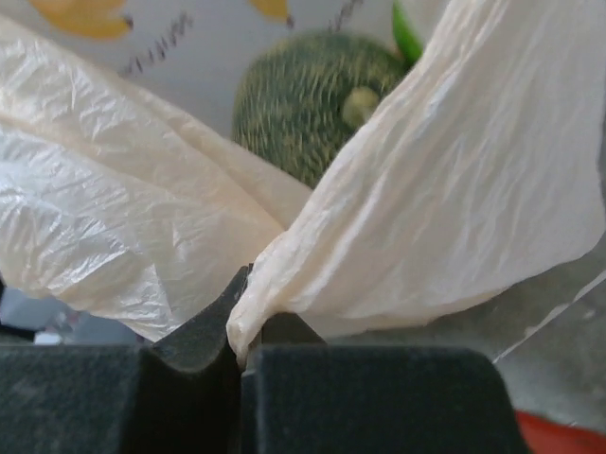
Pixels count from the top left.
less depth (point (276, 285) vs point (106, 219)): point (276, 285)
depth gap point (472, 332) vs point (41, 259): 4.9 cm
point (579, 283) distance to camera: 19.2 cm
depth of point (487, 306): 21.8 cm
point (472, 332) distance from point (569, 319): 4.4 cm
